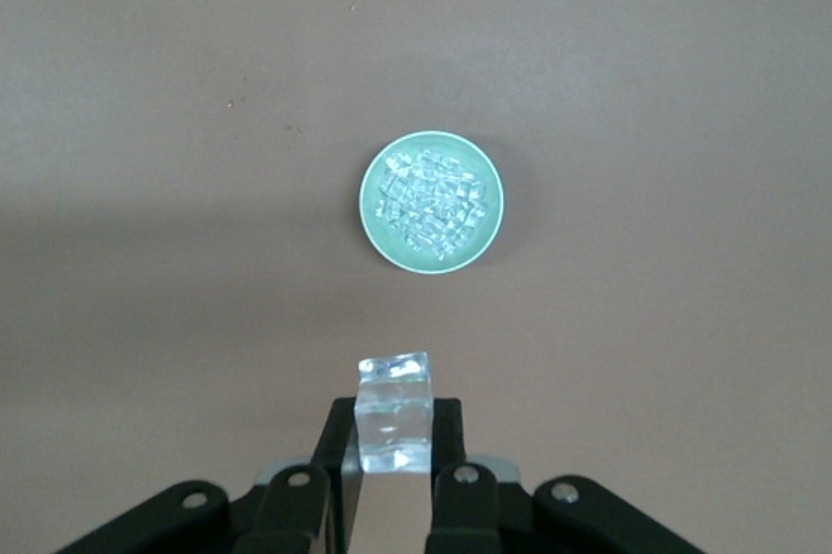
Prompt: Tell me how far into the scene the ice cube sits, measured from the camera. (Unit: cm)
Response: 15.1 cm.

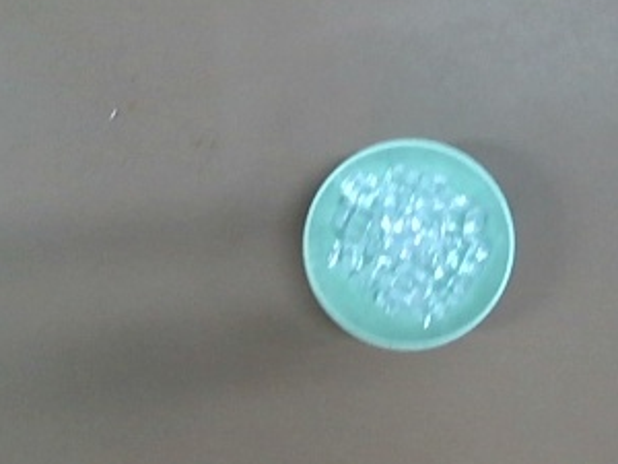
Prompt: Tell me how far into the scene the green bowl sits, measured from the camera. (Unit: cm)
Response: 53.1 cm.

